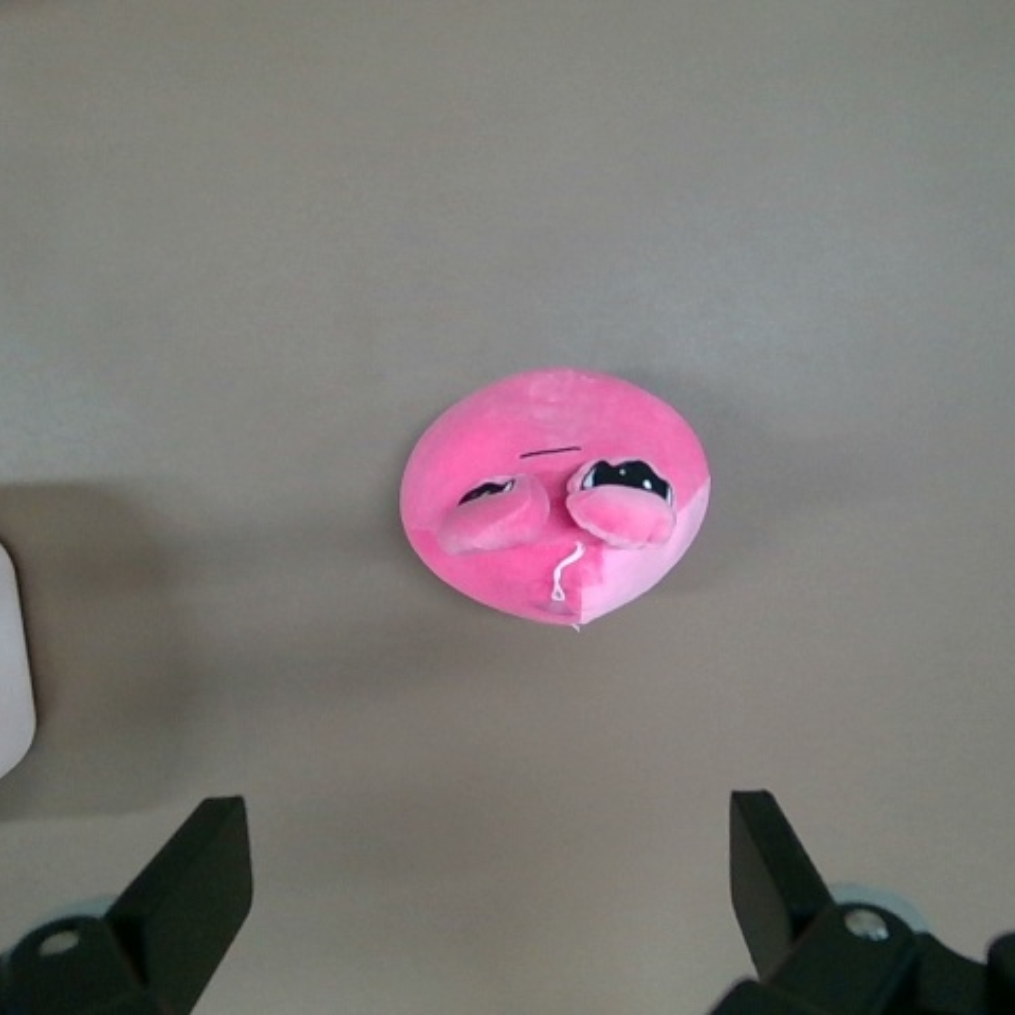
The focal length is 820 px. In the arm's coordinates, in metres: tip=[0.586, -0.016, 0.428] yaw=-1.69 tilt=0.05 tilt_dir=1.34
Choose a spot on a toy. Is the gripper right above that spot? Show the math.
Toy: at (555, 495)
Going straight down, the gripper lands at: (543, 563)
Offset right in the image ≈ 0.007 m
Offset up in the image ≈ 0.037 m
Image right, in the arm's axes = (cos(yaw), sin(yaw)) = (cos(-1.69), sin(-1.69)) = (-0.119, -0.993)
Image up, in the arm's axes = (-sin(yaw), cos(yaw)) = (0.993, -0.119)
Move = offset right · image right + offset up · image up = 0.007 · (-0.119, -0.993) + 0.037 · (0.993, -0.119) = (0.036, -0.011) m
Goal = tip + move = (0.586, -0.016) + (0.036, -0.011) = (0.622, -0.027) m
Distance to move = √(0.036² + (-0.011)²) = 0.038 m
Lined up (within 0.02 m)? 0.038 ≥ 0.02, so no
